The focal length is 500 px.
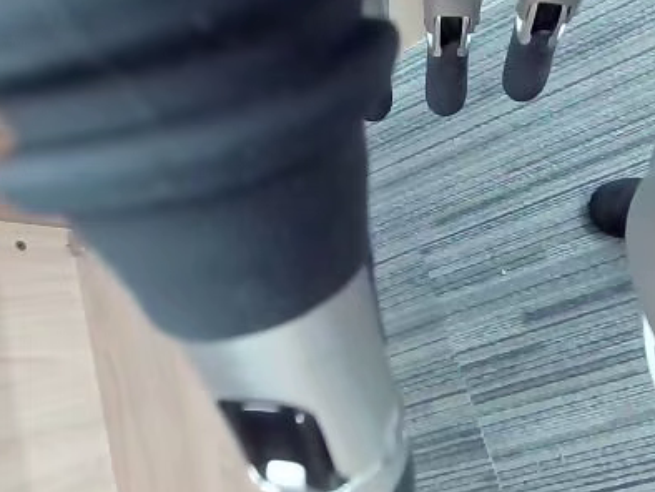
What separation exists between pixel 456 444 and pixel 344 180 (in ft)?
1.932

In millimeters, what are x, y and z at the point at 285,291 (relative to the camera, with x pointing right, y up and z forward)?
(-5, -6, 64)

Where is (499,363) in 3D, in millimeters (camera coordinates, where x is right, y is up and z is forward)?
(201, -136, 567)

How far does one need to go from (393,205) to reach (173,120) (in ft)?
1.977

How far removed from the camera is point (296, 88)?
5.3 cm

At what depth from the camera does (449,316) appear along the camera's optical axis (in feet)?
1.963

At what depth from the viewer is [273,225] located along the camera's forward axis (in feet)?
0.193

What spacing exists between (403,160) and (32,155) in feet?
2.002

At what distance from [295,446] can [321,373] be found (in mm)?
13

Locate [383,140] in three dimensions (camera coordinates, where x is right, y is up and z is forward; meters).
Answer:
(0.075, 0.142, 0.657)

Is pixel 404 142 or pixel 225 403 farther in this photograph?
pixel 404 142

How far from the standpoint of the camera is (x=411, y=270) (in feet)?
2.053

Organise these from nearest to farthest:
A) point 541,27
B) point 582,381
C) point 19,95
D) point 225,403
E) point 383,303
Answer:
point 19,95
point 225,403
point 541,27
point 582,381
point 383,303

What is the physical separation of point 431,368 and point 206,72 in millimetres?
593

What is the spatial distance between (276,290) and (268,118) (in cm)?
2.2

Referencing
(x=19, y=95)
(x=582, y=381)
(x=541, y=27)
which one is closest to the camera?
(x=19, y=95)

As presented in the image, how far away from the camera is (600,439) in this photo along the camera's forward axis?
0.514m

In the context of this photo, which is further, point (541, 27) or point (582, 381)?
point (582, 381)

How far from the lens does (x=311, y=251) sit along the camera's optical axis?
0.064 m

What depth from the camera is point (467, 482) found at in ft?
1.878

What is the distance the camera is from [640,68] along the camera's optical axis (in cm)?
52.0

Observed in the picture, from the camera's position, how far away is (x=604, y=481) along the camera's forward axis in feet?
1.671
